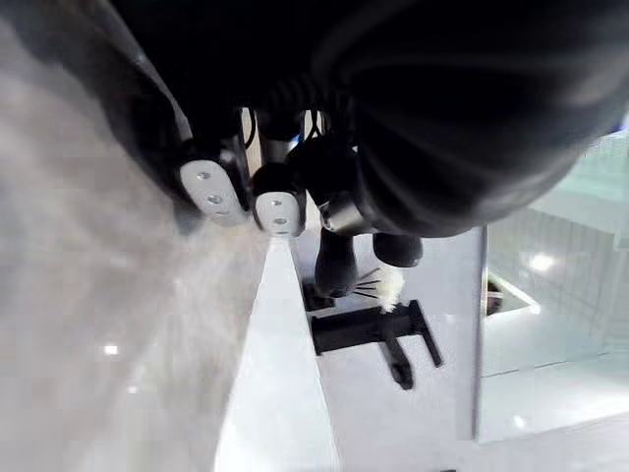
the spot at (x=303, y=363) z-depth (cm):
39
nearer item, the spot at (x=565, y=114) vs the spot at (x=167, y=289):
spot at (x=565, y=114)
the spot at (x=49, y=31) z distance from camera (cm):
5
